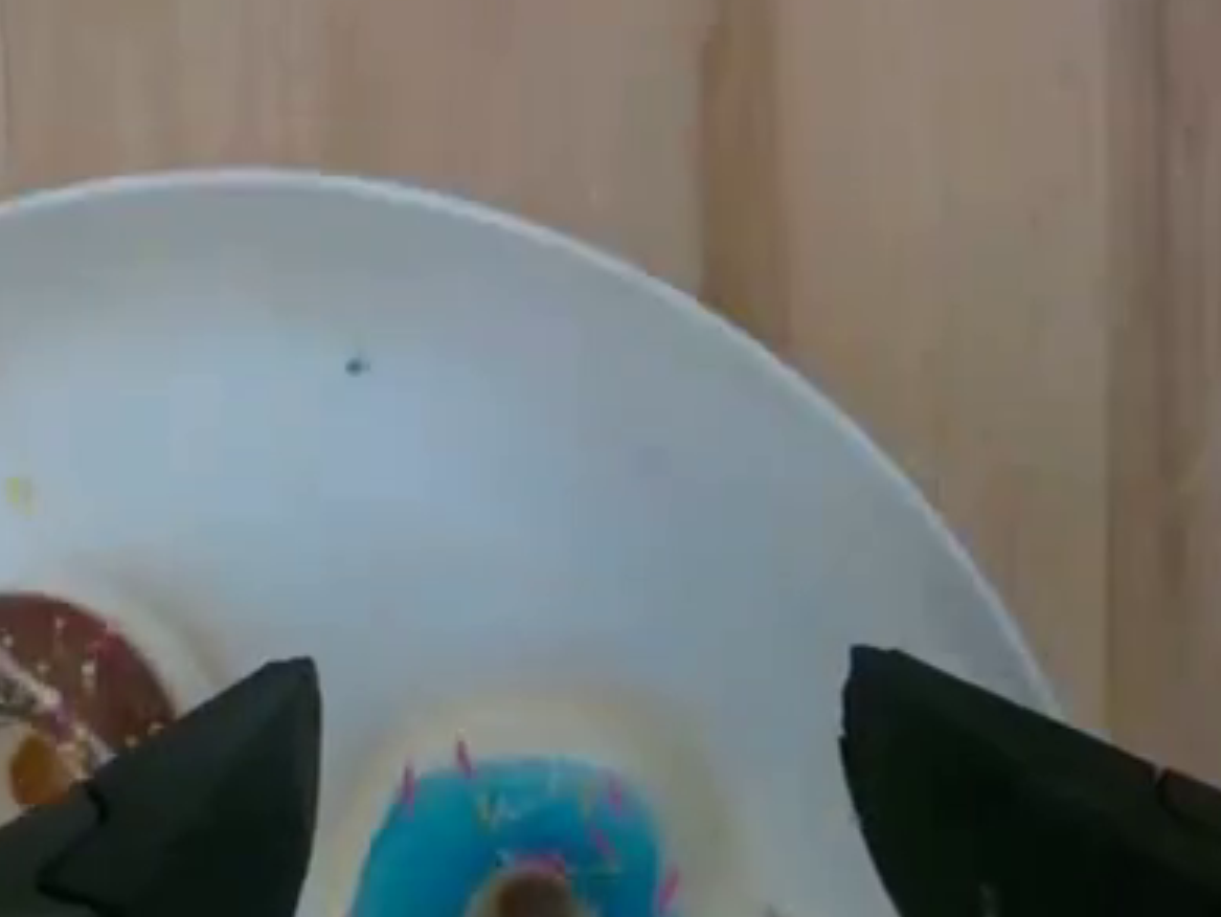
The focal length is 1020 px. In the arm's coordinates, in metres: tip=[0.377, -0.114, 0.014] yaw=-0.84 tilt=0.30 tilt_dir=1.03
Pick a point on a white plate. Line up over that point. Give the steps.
White plate: pixel (412, 368)
Spot straight below the gripper: (572, 645)
Gap right in the picture ~ -0.020 m
Gap up in the picture ~ 0.034 m
Picture right, in the arm's axes = (cos(yaw), sin(yaw)) = (cos(-0.84), sin(-0.84)) = (0.667, -0.745)
Picture up, in the arm's axes = (-sin(yaw), cos(yaw)) = (0.745, 0.667)
Move = gap right * picture right + gap up * picture up = -0.020 * (0.667, -0.745) + 0.034 * (0.745, 0.667) = (0.012, 0.038) m
New position = tip + move = (0.377, -0.114) + (0.012, 0.038) = (0.389, -0.076) m
Length of the move = sqrt(0.012**2 + 0.038**2) = 0.040 m
Lined up to begin with (within 0.02 m)? 0.040 >= 0.02, so no
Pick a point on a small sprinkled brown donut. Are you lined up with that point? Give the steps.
Small sprinkled brown donut: pixel (4, 723)
Spot straight below the gripper: (572, 645)
Gap right in the picture ~ -0.065 m
Gap up in the picture ~ -0.007 m
Picture right, in the arm's axes = (cos(yaw), sin(yaw)) = (cos(-0.84), sin(-0.84)) = (0.667, -0.745)
Picture up, in the arm's axes = (-sin(yaw), cos(yaw)) = (0.745, 0.667)
Move = gap right * picture right + gap up * picture up = -0.065 * (0.667, -0.745) + (-0.007) * (0.745, 0.667) = (-0.049, 0.044) m
New position = tip + move = (0.377, -0.114) + (-0.049, 0.044) = (0.328, -0.070) m
Length of the move = sqrt((-0.049)**2 + 0.044**2) = 0.066 m
Lined up (within 0.02 m)? 0.066 >= 0.02, so no
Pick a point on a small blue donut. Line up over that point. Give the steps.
Small blue donut: pixel (519, 906)
Spot straight below the gripper: (572, 645)
Gap right in the picture ~ -0.006 m
Gap up in the picture ~ -0.024 m
Picture right, in the arm's axes = (cos(yaw), sin(yaw)) = (cos(-0.84), sin(-0.84)) = (0.667, -0.745)
Picture up, in the arm's axes = (-sin(yaw), cos(yaw)) = (0.745, 0.667)
Move = gap right * picture right + gap up * picture up = -0.006 * (0.667, -0.745) + (-0.024) * (0.745, 0.667) = (-0.022, -0.012) m
New position = tip + move = (0.377, -0.114) + (-0.022, -0.012) = (0.355, -0.126) m
Length of the move = sqrt((-0.022)**2 + (-0.012)**2) = 0.025 m
Lined up to begin with (within 0.02 m)? 0.025 >= 0.02, so no
